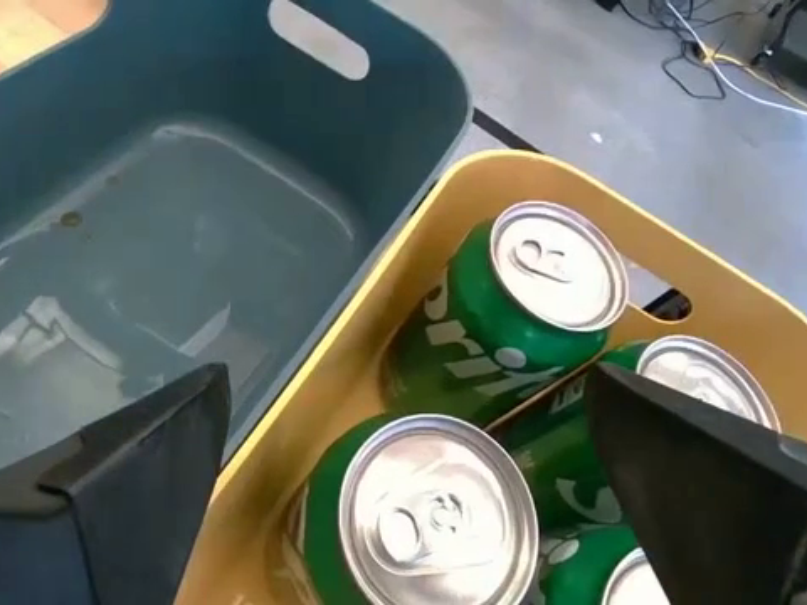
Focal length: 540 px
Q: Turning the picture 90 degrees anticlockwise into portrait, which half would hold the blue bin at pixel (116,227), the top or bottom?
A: bottom
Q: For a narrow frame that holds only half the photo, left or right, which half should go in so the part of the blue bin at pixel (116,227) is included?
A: left
